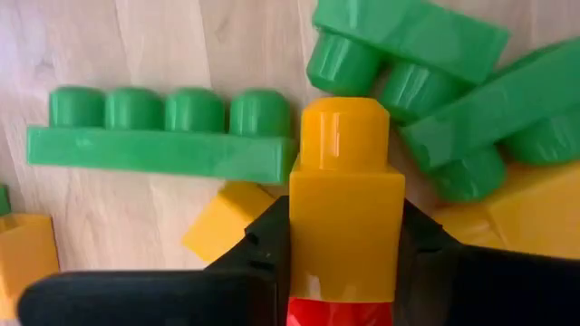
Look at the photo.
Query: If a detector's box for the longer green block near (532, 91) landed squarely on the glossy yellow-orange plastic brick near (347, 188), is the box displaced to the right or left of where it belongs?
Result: Left
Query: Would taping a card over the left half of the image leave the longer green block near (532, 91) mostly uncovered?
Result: Yes
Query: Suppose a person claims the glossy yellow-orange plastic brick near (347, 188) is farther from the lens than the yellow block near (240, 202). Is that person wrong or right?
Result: Wrong
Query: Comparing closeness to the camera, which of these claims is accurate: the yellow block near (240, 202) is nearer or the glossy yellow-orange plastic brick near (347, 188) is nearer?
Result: The glossy yellow-orange plastic brick is nearer
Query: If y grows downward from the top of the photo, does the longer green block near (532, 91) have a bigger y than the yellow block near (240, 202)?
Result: No
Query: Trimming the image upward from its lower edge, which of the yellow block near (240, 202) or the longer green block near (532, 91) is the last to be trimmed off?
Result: The longer green block
